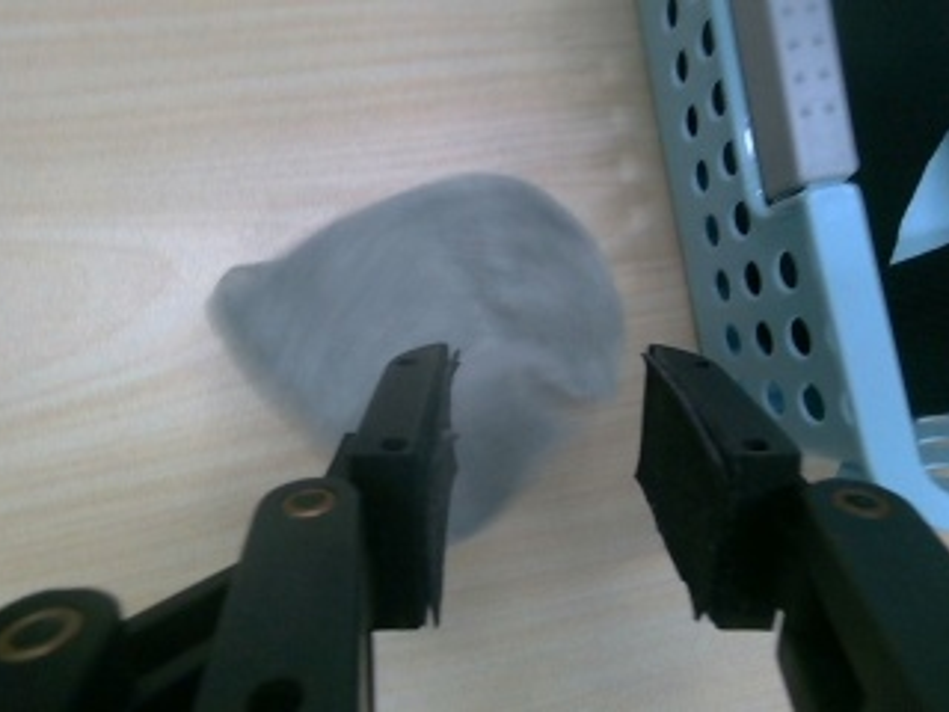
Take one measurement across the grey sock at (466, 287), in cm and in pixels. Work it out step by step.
Real size ≈ 9.5 cm
Edges: (316, 438), (553, 201)
Size in pixels = √((553 - 316)² + (438 - 201)²) = 335 px
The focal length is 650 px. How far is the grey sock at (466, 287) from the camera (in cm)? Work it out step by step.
Depth = focal length × real size / size in pixels = 650 × 9.5 / 335 = 18.4 cm
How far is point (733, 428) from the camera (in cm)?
7.9
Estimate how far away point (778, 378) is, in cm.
15.1
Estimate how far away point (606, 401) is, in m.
0.191
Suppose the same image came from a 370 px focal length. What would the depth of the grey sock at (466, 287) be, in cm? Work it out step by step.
Depth = focal length × real size / size in pixels = 370 × 9.5 / 335 = 10.5 cm
